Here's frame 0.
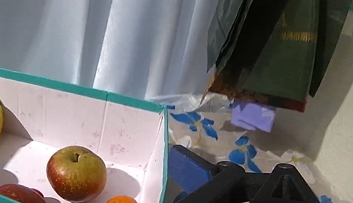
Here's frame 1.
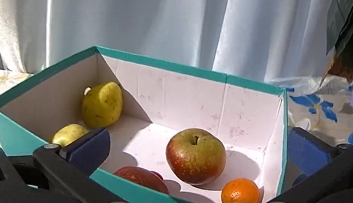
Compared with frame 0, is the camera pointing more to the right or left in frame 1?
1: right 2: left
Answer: 2: left
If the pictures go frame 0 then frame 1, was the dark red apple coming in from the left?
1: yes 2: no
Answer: 1: yes
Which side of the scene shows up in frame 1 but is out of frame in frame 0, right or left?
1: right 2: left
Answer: 2: left
